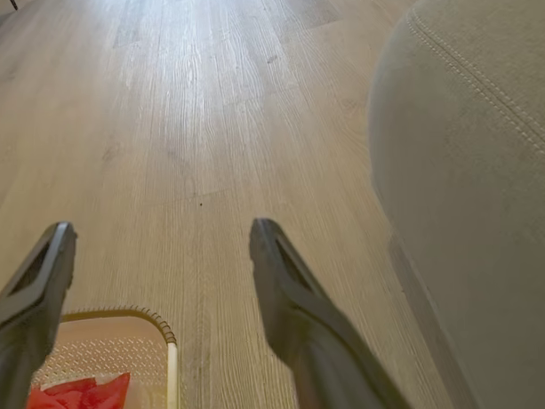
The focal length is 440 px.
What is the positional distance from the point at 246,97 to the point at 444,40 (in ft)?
2.265

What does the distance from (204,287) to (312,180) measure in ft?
0.886

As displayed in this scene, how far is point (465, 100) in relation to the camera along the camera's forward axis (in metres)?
0.356

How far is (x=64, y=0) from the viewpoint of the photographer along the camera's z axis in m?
2.149

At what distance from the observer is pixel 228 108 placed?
1025 mm

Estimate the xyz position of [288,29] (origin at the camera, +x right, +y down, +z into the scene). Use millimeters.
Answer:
(48, -498, 1260)

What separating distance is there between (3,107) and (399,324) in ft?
4.390

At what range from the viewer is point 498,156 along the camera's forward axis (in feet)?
1.062

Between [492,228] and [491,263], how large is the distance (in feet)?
0.090

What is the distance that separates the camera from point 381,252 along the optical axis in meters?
0.677

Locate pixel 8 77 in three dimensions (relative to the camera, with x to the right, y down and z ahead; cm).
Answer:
(-101.3, -49.0, 149.1)

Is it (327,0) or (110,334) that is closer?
(110,334)

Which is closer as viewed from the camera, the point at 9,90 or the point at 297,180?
the point at 297,180

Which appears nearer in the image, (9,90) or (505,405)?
(505,405)

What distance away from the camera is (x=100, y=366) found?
0.500m

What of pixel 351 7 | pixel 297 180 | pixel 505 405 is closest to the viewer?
pixel 505 405

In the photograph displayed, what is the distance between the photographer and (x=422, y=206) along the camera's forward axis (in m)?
0.447

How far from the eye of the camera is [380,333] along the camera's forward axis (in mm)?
593

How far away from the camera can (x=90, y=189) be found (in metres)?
0.896

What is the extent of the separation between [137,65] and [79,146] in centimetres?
41.7

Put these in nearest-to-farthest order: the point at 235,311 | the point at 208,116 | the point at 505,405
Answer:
the point at 505,405
the point at 235,311
the point at 208,116

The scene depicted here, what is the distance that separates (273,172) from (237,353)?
0.354 metres

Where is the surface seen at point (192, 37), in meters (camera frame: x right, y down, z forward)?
(-0.252, -0.546, 1.381)
